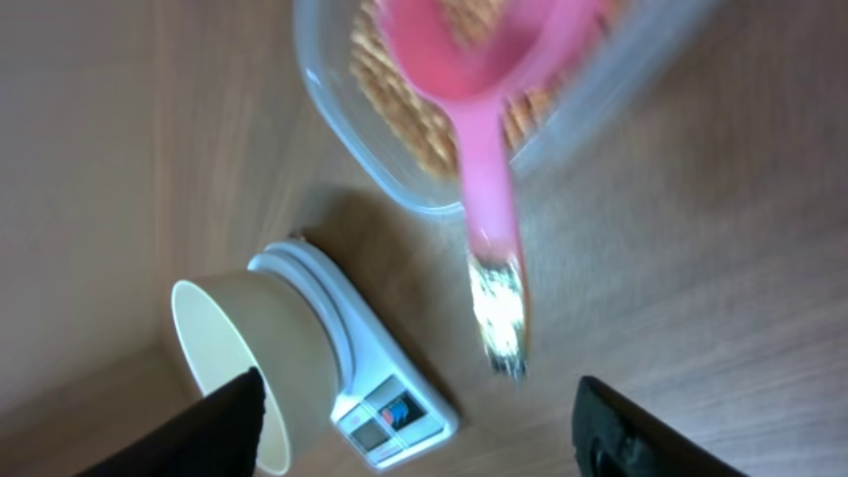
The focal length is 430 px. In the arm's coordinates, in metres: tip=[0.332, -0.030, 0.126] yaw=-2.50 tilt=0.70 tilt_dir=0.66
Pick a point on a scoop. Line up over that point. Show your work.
Scoop: pixel (467, 78)
Where the gripper would land: (621, 216)
Error right in the picture ~ -0.041 m
Error up in the picture ~ 0.059 m
Picture right, in the arm's axes = (cos(yaw), sin(yaw)) = (cos(-2.50), sin(-2.50)) = (-0.801, -0.598)
Picture up, in the arm's axes = (-sin(yaw), cos(yaw)) = (0.598, -0.801)
Move = error right * picture right + error up * picture up = -0.041 * (-0.801, -0.598) + 0.059 * (0.598, -0.801) = (0.068, -0.023) m
Target = tip + move = (0.332, -0.030) + (0.068, -0.023) = (0.400, -0.053) m
Length of the move = sqrt(0.068**2 + (-0.023)**2) = 0.072 m
Lined up before the move (within 0.02 m)? 0.072 >= 0.02, so no
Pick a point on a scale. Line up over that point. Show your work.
Scale: pixel (392, 416)
Where the gripper would land: (621, 216)
Error right in the picture ~ -0.133 m
Error up in the picture ~ -0.208 m
Picture right, in the arm's axes = (cos(yaw), sin(yaw)) = (cos(-2.50), sin(-2.50)) = (-0.801, -0.598)
Picture up, in the arm's axes = (-sin(yaw), cos(yaw)) = (0.598, -0.801)
Move = error right * picture right + error up * picture up = -0.133 * (-0.801, -0.598) + (-0.208) * (0.598, -0.801) = (-0.018, 0.246) m
Target = tip + move = (0.332, -0.030) + (-0.018, 0.246) = (0.314, 0.216) m
Length of the move = sqrt((-0.018)**2 + 0.246**2) = 0.247 m
Lined up before the move (within 0.02 m)? 0.247 >= 0.02, so no
